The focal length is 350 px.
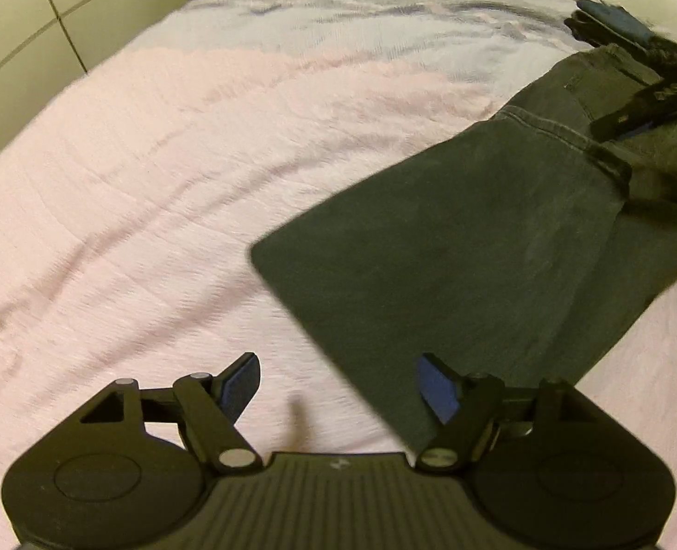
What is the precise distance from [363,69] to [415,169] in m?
0.172

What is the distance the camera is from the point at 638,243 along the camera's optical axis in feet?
0.627

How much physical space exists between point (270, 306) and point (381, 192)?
0.365 ft

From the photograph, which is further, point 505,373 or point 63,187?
point 63,187

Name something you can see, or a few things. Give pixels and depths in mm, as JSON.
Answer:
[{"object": "dark jeans", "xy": [462, 258], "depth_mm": 211}, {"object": "pink bed", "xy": [161, 188], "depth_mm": 282}]

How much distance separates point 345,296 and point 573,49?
0.523m

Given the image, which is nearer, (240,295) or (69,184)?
(240,295)

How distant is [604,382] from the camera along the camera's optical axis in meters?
0.163

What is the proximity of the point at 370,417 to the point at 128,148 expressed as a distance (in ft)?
1.223

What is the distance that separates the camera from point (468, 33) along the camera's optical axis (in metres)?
0.368

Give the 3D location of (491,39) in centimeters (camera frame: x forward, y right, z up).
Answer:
(35.9, 20.9, 32.9)

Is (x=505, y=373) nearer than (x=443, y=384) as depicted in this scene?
No

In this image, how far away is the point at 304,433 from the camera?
17.6 cm

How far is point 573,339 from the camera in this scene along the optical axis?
17.4 cm

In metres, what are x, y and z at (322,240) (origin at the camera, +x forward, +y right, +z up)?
(0.230, -0.011, 0.023)

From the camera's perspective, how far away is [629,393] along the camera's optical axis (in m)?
0.156

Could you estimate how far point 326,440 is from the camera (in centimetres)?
17.3

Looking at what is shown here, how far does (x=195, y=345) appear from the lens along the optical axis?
0.677 ft
